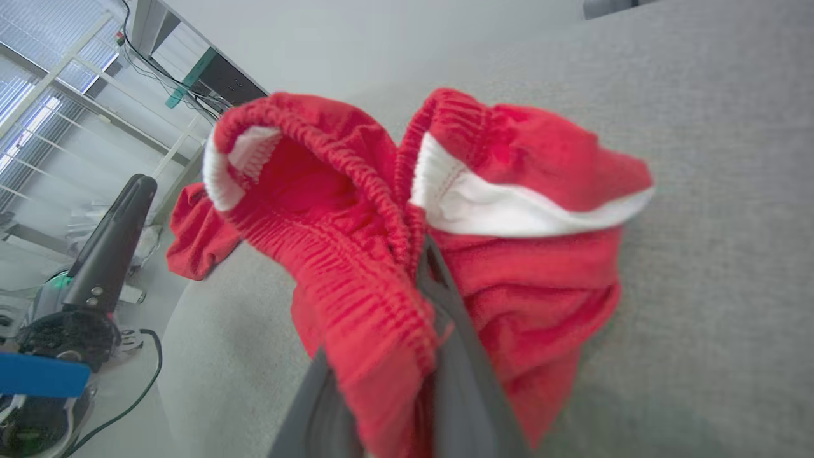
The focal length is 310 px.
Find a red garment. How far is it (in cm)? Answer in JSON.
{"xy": [207, 237], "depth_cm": 40.6}
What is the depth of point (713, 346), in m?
0.10
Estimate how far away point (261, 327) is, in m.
0.27
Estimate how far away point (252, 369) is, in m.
0.26
